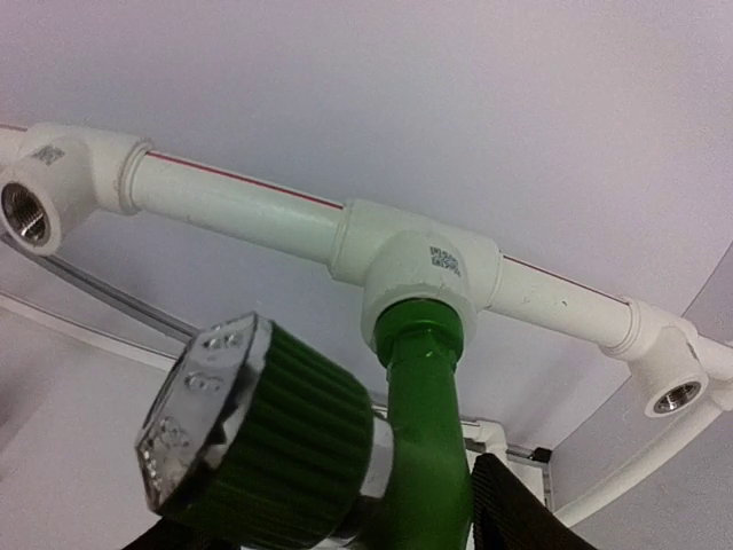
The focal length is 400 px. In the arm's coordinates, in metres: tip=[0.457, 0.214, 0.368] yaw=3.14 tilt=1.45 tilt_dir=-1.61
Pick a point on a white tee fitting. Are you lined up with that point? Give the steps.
White tee fitting: pixel (657, 348)
Going straight down, the gripper lands at: (366, 473)
Error right in the image ≈ 0.143 m
Error up in the image ≈ 0.056 m
Image right, in the arm's axes = (cos(yaw), sin(yaw)) = (cos(3.14), sin(3.14)) = (-1.000, 0.002)
Image up, in the arm's axes = (-sin(yaw), cos(yaw)) = (-0.002, -1.000)
Move = error right * image right + error up * image up = 0.143 * (-1.000, 0.002) + 0.056 * (-0.002, -1.000) = (-0.143, -0.056) m
New position = tip + move = (0.457, 0.214) + (-0.143, -0.056) = (0.314, 0.158) m
Length of the move = sqrt((-0.143)^2 + (-0.056)^2) = 0.154 m
Lined up (within 0.02 m)? 0.154 >= 0.02, so no
